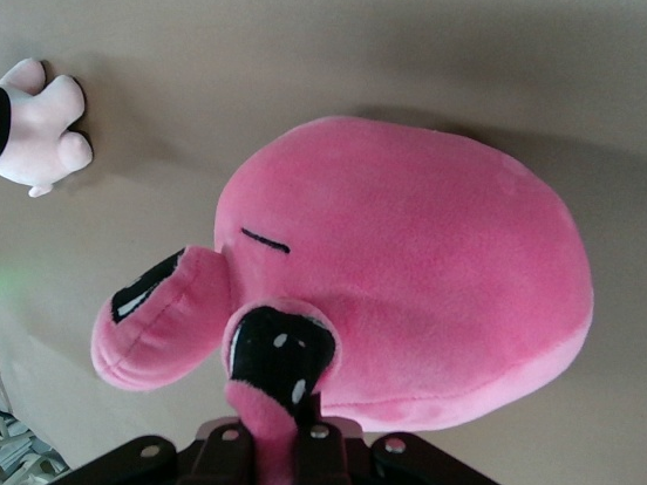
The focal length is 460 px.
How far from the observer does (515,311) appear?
17.0 centimetres

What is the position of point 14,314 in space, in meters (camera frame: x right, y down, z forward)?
(-0.517, 0.121, 0.746)

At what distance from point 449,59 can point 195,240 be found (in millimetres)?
287

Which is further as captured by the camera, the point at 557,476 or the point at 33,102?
the point at 33,102

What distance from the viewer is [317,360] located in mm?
130

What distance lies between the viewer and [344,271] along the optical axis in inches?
6.28

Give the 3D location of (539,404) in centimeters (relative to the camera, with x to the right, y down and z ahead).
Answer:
(15.4, 11.6, 32.6)

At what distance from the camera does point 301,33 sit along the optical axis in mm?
301

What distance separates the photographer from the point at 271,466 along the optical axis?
112 millimetres

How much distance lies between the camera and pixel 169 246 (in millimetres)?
464

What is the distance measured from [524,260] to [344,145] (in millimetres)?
86

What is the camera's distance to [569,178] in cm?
25.7

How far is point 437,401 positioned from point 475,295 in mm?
41

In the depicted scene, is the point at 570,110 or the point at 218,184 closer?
the point at 570,110

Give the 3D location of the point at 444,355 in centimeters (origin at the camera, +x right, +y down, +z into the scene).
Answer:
(4.2, 4.0, 16.0)

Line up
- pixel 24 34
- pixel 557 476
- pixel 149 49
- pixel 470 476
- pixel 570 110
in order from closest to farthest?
pixel 470 476 < pixel 570 110 < pixel 557 476 < pixel 149 49 < pixel 24 34

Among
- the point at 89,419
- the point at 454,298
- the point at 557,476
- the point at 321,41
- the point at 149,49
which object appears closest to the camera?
the point at 454,298

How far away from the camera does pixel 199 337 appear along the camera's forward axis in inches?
6.42

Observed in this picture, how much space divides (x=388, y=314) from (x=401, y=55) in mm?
184

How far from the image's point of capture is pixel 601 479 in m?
0.325

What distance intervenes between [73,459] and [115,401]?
0.331 meters

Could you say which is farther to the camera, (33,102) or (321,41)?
(33,102)

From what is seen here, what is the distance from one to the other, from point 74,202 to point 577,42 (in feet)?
1.689
